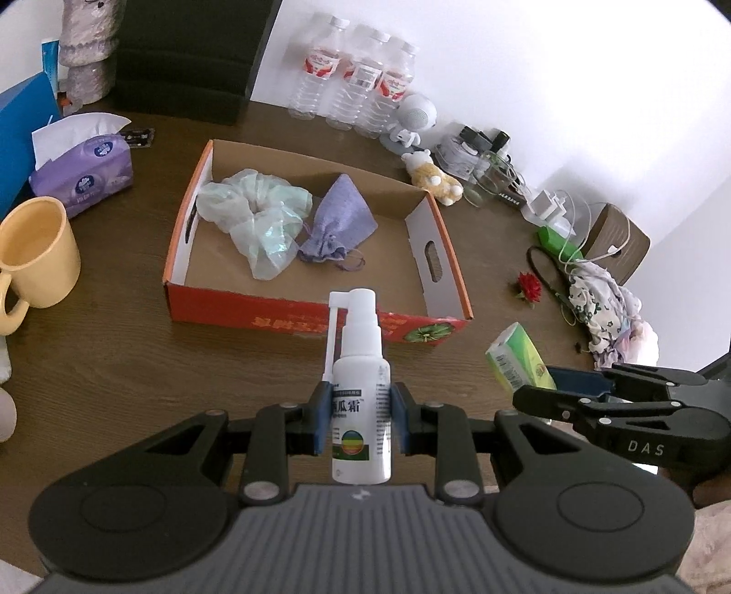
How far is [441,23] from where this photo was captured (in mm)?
478

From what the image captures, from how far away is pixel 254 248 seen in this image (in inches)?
14.40

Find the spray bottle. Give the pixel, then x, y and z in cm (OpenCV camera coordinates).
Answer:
(361, 411), at (-0.1, 4.4, 14.0)

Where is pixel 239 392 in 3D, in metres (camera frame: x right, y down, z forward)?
(-0.122, 0.083, 0.315)

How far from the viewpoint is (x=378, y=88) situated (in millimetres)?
565

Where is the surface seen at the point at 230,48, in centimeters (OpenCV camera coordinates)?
(-20.6, -40.3, 38.8)

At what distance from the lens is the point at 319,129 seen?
0.613 metres

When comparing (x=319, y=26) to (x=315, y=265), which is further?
(x=319, y=26)

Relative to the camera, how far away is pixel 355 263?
458mm

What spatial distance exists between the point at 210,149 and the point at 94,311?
0.241 meters

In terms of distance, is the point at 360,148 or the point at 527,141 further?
the point at 527,141

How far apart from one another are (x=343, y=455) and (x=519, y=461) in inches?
3.43

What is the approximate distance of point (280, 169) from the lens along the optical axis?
1.429 ft

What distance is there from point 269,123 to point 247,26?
0.216 metres

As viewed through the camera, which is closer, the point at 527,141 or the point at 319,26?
the point at 319,26

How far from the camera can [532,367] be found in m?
0.207

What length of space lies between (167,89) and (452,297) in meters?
0.575

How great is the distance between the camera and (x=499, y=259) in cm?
62.9
